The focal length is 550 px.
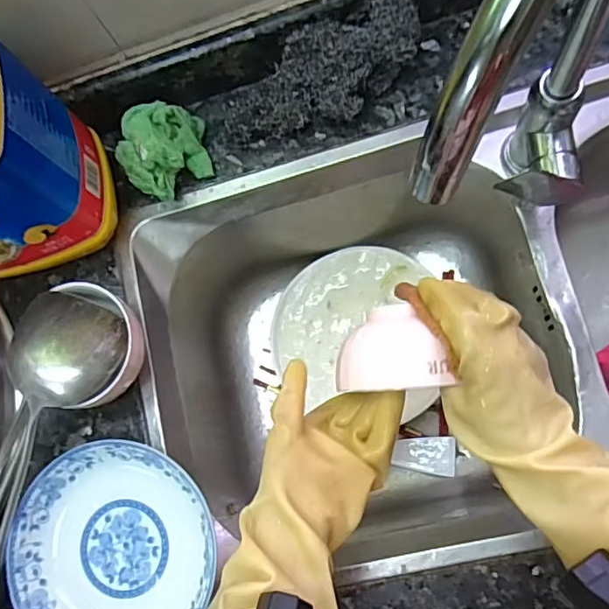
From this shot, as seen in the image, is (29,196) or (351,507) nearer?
(351,507)

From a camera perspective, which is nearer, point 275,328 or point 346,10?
point 346,10

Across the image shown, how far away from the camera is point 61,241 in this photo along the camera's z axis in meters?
0.513

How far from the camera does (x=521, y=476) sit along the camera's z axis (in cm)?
36.1

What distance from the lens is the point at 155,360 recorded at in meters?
0.536

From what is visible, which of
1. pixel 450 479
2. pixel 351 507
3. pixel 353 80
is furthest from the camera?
pixel 450 479

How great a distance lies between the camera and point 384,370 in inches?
15.72

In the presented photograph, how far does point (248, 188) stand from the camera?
0.568 meters

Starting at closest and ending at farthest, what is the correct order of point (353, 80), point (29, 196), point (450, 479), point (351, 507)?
point (351, 507) < point (29, 196) < point (353, 80) < point (450, 479)

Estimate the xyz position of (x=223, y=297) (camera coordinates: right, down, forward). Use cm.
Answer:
(-10.2, -0.4, 69.2)

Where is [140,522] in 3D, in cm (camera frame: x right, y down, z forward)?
(-15.1, 20.2, 48.2)

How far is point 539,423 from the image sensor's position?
373mm

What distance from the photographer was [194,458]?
0.528m

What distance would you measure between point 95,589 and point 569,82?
572 mm

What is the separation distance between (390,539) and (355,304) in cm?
31.2

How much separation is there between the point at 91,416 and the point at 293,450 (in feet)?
0.787

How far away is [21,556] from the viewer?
47.1 cm

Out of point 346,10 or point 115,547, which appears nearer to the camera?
point 115,547

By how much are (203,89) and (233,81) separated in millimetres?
33

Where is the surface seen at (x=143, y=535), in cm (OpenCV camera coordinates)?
(-14.8, 21.3, 47.9)

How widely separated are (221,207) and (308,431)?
0.265 meters

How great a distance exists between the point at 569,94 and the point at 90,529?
1.776ft

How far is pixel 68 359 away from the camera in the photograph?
0.464 metres
